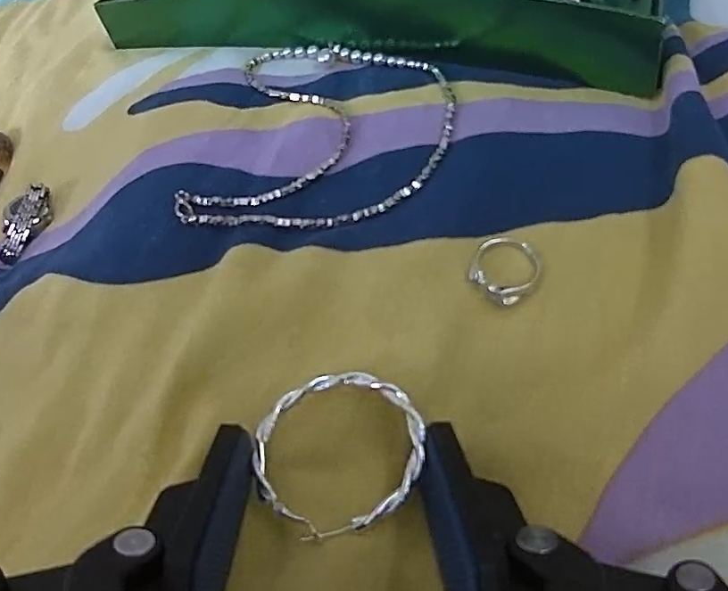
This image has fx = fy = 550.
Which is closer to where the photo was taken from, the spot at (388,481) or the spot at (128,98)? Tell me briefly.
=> The closer one is the spot at (388,481).
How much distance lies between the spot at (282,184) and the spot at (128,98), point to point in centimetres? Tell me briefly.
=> roughly 12.1 cm
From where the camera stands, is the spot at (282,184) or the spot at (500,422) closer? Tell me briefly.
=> The spot at (500,422) is in front.
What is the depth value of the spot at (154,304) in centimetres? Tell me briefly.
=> Looks like 15.6 cm.
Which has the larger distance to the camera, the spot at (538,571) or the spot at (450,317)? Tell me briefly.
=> The spot at (450,317) is farther.
